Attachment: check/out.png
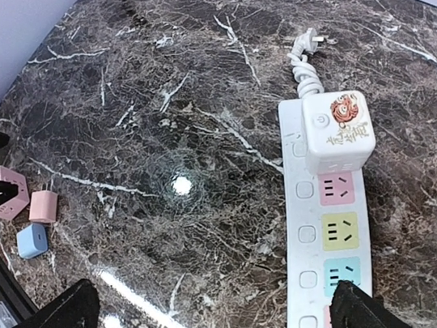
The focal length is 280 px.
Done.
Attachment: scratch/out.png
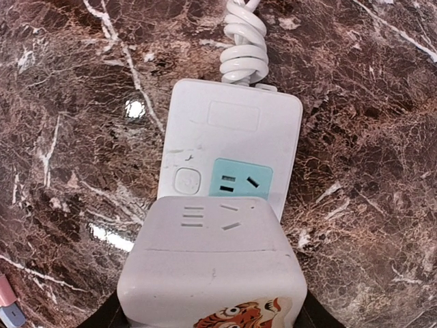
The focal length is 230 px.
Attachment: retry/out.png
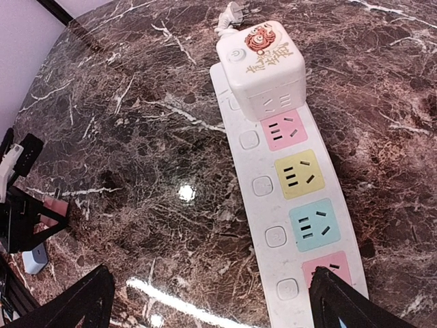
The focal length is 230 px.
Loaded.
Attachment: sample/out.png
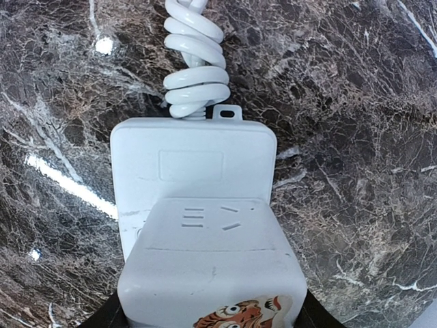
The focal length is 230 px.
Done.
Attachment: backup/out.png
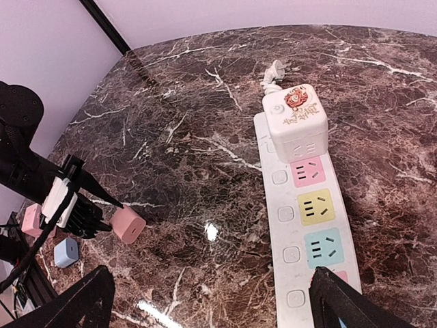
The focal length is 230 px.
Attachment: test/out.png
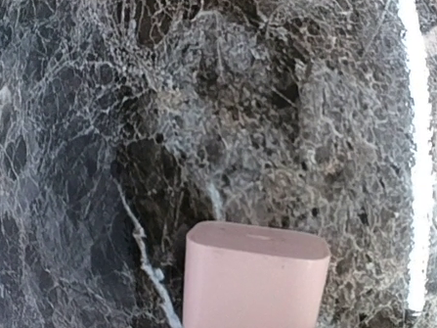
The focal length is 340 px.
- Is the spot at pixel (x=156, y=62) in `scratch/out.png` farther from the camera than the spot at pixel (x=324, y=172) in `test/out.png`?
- yes
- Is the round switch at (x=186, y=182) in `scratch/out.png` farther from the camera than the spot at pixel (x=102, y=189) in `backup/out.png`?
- no
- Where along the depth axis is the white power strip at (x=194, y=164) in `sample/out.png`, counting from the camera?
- 10.4 cm
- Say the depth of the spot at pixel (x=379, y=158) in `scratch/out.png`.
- 15.0 cm
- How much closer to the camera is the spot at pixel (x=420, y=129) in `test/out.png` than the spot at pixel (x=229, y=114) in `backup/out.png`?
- 26.9 cm
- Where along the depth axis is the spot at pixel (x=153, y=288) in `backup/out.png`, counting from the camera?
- 26.4 cm
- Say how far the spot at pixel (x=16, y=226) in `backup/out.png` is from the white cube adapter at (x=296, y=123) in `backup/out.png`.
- 74.3 cm
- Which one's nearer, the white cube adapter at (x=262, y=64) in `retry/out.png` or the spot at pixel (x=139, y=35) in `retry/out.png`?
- the white cube adapter at (x=262, y=64) in `retry/out.png`
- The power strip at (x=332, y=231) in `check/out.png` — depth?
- 23.4 cm
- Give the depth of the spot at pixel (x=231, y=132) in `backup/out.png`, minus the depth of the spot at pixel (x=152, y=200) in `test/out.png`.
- 22.7 cm
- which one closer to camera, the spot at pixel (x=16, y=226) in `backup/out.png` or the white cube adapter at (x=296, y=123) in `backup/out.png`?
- the white cube adapter at (x=296, y=123) in `backup/out.png`
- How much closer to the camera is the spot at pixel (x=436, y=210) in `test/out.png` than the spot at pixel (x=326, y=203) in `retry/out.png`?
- 6.1 cm
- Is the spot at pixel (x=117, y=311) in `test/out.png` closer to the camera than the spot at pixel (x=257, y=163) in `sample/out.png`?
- no
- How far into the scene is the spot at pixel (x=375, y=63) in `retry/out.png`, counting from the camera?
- 20.5 cm
